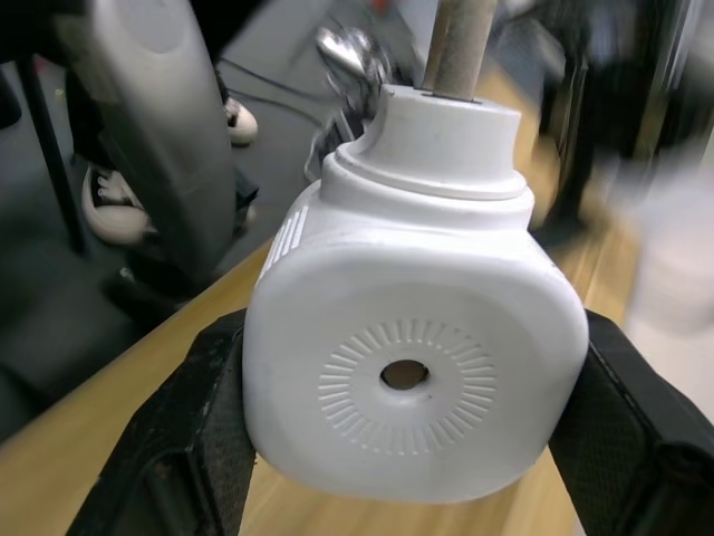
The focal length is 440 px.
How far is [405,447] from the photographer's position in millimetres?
80

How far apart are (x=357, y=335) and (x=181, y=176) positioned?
347mm

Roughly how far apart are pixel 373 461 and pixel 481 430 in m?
0.02

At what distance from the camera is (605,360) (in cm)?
6.9

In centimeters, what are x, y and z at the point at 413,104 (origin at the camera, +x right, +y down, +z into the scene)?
(0.8, -2.3, 6.3)

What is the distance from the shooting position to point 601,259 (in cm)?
47.4

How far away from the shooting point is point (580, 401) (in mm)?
74

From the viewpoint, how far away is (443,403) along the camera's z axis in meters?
0.08

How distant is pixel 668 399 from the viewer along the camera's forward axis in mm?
62

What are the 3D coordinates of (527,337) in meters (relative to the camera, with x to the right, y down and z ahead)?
(0.026, 0.011, 0.069)

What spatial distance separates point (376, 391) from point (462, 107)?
48 millimetres

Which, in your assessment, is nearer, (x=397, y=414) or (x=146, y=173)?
(x=397, y=414)

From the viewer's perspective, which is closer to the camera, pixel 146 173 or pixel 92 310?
pixel 146 173

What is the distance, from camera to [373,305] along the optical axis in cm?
6.8

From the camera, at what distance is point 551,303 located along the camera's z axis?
0.216ft

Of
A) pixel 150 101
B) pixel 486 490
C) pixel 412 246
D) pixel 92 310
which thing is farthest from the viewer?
pixel 92 310

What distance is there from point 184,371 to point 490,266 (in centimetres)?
5.0

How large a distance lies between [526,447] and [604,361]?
2.2cm

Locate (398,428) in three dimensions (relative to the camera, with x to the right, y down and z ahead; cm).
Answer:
(0.7, 2.9, 7.9)

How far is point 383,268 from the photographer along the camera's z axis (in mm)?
64

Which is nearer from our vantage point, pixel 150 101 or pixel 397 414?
pixel 397 414

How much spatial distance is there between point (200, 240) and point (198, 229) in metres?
0.02

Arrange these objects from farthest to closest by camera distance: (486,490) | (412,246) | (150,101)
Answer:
(150,101), (486,490), (412,246)
